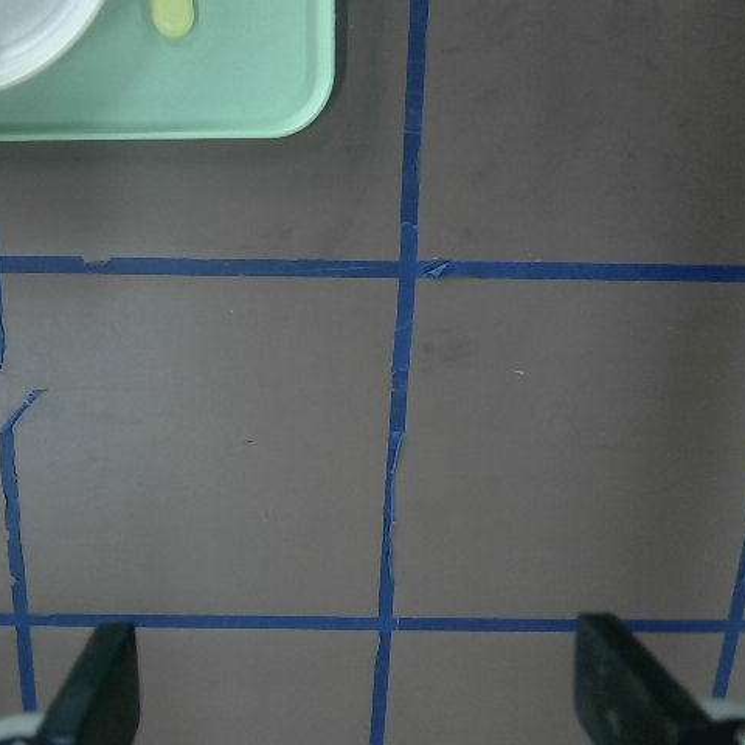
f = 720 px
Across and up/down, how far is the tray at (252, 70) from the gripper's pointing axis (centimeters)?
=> left: 3.9 / up: 19.7
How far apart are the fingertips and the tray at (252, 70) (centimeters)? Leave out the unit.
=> 32.1
